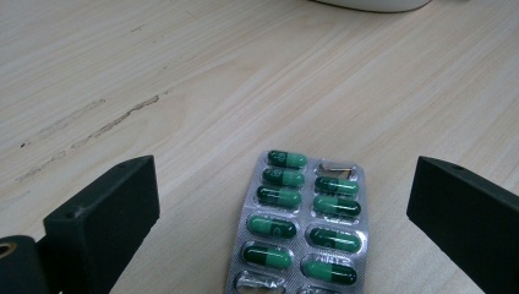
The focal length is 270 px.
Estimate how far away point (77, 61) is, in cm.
20.6
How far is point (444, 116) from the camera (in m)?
0.165
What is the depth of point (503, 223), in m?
0.063
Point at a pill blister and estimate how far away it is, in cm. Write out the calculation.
Location: (300, 251)
Opposite edges: (239, 220), (367, 233)
Size in the image = √((367 - 239)² + (233 - 220)²) = 129 px
Physical size ≈ 6.0 cm
Distance from the camera = focal length × physical size / size in the image = 270 × 6.0 / 129 = 12.6 cm
